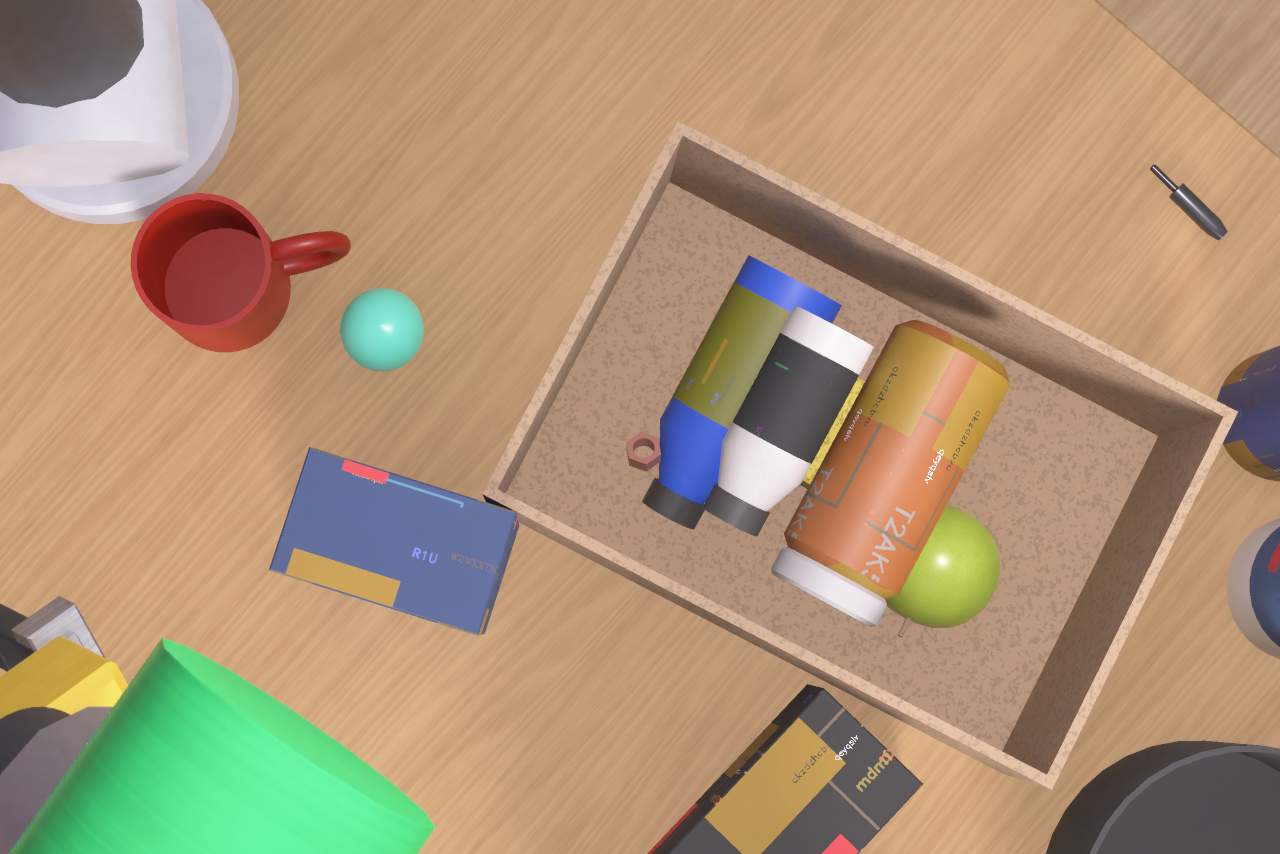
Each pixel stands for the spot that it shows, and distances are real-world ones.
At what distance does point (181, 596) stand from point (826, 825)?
35.0 centimetres

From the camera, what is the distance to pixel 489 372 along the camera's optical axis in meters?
1.21

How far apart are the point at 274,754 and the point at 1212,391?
67.0 centimetres

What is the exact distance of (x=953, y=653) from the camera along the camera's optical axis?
1.20 metres

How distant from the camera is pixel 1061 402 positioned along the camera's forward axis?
1.22 m

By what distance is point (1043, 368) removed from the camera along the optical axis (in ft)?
3.93

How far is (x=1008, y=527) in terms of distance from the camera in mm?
1210

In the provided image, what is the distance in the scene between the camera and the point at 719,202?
1.20 m

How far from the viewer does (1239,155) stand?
4.053 ft

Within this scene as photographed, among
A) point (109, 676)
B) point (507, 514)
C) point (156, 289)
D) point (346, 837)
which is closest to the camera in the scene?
point (346, 837)

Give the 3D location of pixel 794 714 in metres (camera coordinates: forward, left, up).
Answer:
(1.144, -0.076, -0.142)

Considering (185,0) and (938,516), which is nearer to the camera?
(938,516)

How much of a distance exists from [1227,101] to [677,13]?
3.307 ft

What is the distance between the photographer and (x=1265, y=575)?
1.15 m

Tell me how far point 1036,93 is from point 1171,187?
0.09 meters

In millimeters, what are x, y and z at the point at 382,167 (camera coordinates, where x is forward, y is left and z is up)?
(1215, 135, 136)

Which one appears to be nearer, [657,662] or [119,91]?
[119,91]
